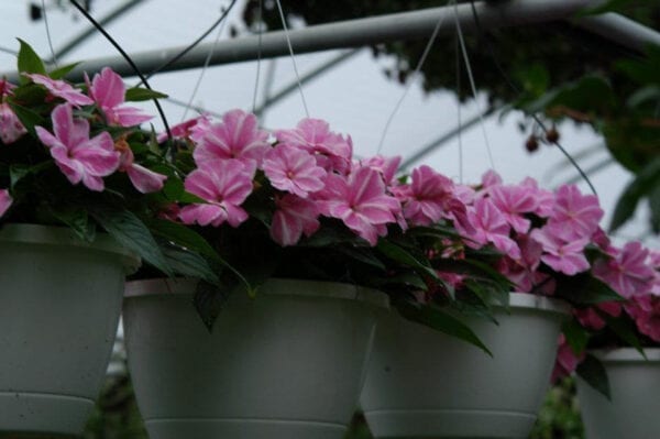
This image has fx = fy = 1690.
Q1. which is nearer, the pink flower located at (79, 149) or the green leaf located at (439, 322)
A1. pink flower

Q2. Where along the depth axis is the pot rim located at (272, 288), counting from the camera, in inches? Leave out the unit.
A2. 63.8

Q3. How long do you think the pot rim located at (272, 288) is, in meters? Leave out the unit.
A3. 0.256

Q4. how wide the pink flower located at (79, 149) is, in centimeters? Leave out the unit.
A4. 7.1

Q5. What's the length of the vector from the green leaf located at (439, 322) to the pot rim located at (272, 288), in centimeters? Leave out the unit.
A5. 24.1

